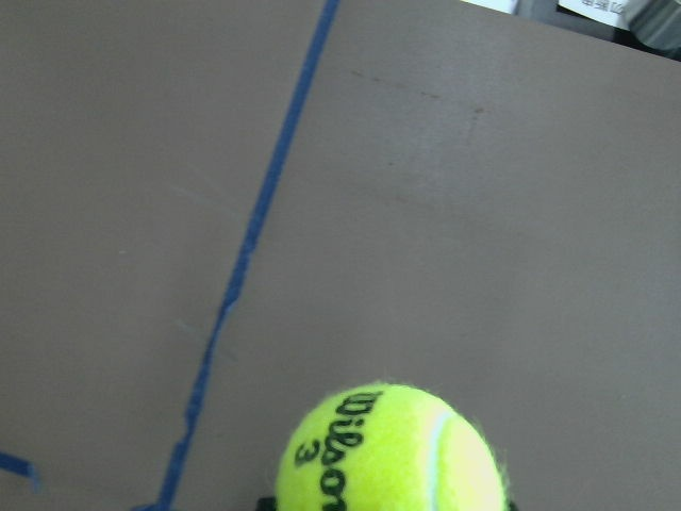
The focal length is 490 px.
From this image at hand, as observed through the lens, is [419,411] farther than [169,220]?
No

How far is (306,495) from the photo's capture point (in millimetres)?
125

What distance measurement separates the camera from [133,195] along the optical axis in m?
0.320

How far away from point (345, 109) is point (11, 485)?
31.4cm

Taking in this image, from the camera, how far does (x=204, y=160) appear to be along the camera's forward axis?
1.064 feet

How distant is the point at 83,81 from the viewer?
33.0 cm

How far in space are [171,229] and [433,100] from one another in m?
0.194

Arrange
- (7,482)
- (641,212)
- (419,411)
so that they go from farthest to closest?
(641,212) → (7,482) → (419,411)

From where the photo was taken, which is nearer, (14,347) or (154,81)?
(14,347)

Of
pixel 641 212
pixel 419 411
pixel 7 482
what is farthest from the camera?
pixel 641 212

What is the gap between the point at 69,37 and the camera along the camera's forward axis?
1.093 ft

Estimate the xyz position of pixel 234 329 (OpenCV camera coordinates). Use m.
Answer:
(-0.067, 0.048, 0.310)

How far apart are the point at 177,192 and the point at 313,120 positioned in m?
0.102

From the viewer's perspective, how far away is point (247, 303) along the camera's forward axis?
31.2 cm

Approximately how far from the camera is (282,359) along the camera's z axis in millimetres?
308

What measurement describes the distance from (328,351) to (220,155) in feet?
0.480

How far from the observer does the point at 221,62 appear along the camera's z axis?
333 millimetres

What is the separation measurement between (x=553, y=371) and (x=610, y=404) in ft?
0.133

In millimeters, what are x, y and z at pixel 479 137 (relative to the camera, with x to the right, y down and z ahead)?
(93, -78, 330)

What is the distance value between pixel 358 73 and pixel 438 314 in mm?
171

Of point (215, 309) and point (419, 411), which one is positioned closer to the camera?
point (419, 411)

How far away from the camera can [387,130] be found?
330 millimetres

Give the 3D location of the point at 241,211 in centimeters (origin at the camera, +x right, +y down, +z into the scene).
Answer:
(-6.5, -2.8, 32.0)
